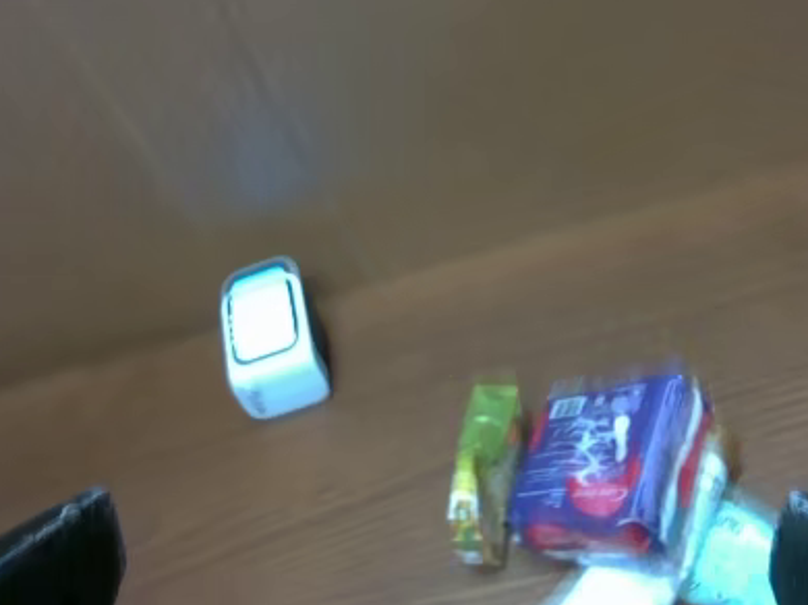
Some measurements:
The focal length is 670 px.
Input: Checking alignment with the green snack packet: does the arm go left or right?
Output: right
Input: left/right distance from the fingertips to the barcode
In centimetres, please.
Output: right 9.1 cm
Input: Given the gripper's current pointing direction, how far ahead of the fingertips is the barcode, in centimetres?
Output: 35.6 cm
Input: How far is the green snack packet from me, looking through this camera, in centimetres?
Output: 52.8 cm
